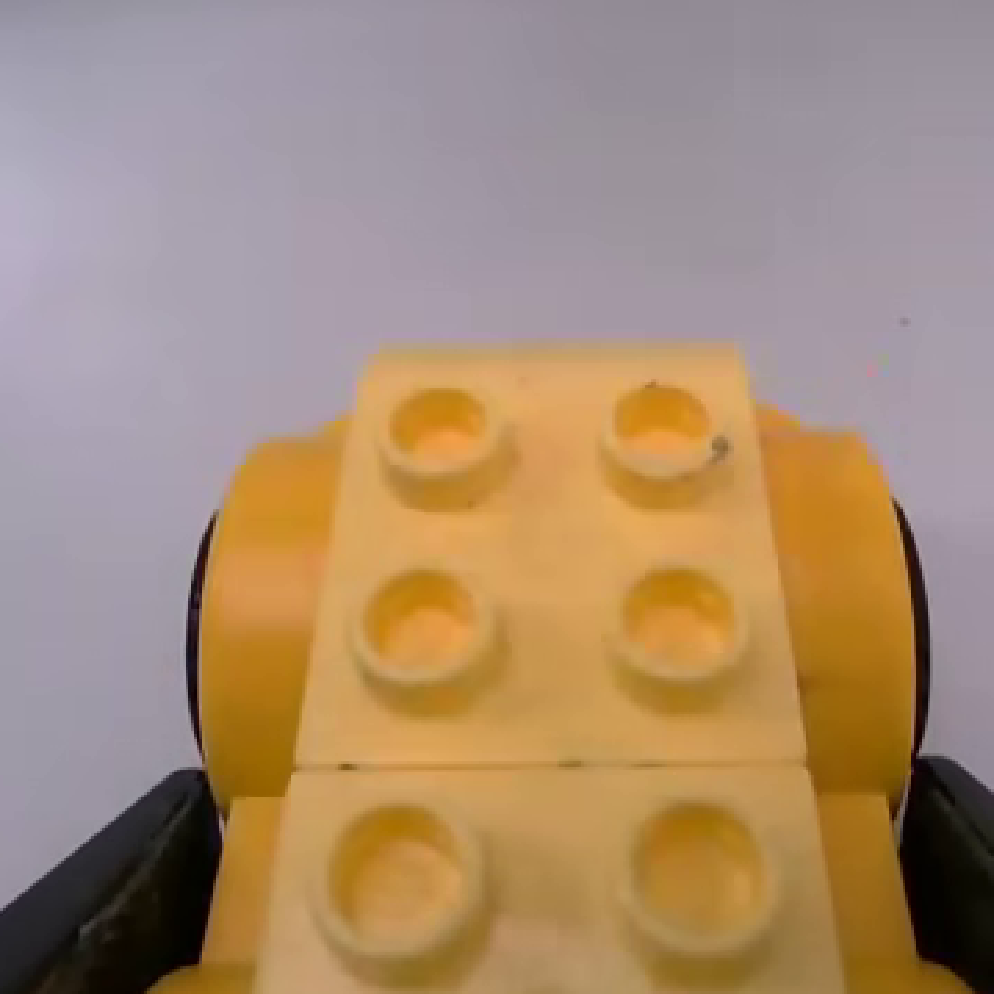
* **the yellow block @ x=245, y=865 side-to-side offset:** left: 0.9 inches
